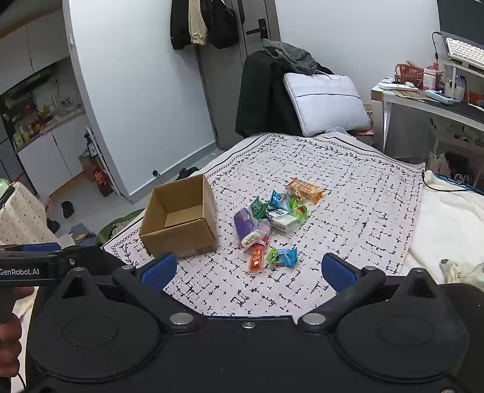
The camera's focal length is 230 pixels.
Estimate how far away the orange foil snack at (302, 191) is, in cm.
61.1
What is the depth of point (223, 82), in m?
1.55
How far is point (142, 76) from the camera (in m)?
1.28
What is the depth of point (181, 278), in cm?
45.1
